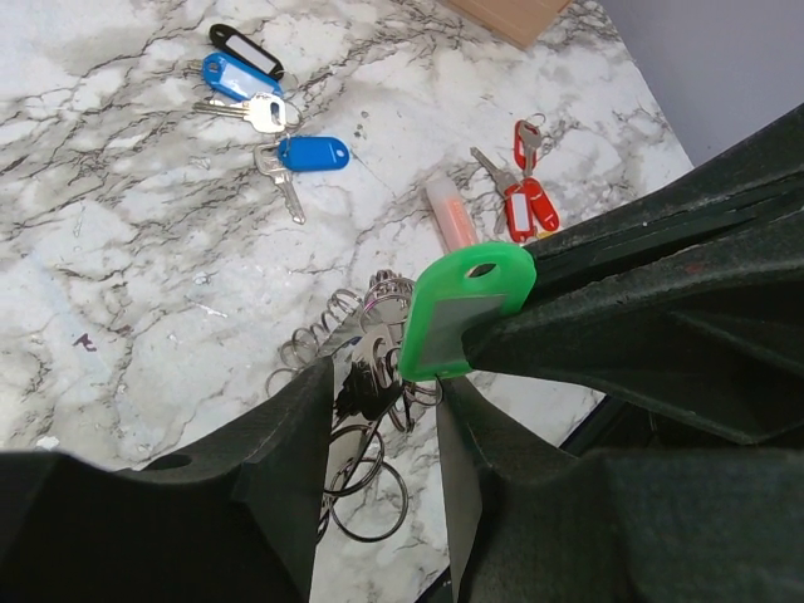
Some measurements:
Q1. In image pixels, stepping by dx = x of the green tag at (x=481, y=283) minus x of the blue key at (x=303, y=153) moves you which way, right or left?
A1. right

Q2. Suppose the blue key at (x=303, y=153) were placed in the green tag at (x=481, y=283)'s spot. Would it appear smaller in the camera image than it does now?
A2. no

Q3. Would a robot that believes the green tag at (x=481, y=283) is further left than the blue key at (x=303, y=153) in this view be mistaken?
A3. yes

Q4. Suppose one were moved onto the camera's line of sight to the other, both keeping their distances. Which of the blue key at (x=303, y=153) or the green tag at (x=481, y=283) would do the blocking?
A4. the green tag

